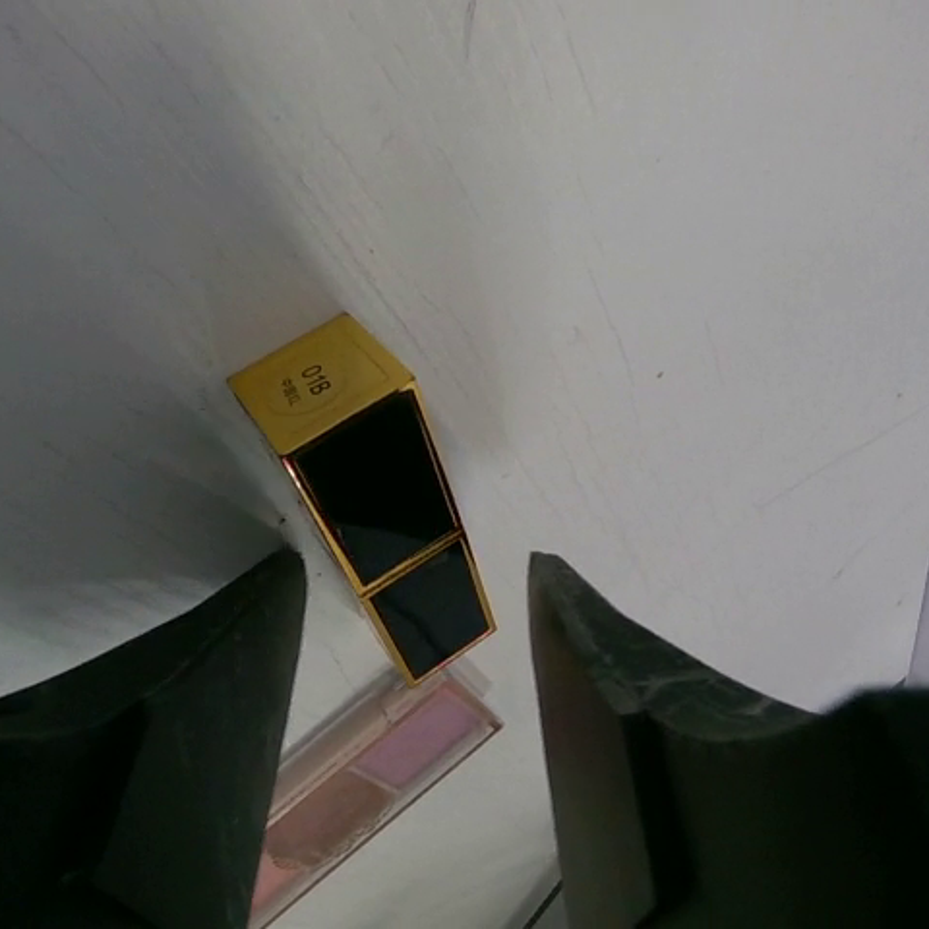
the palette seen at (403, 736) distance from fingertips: 3.1 in
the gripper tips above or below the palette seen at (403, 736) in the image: above
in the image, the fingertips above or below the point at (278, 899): above
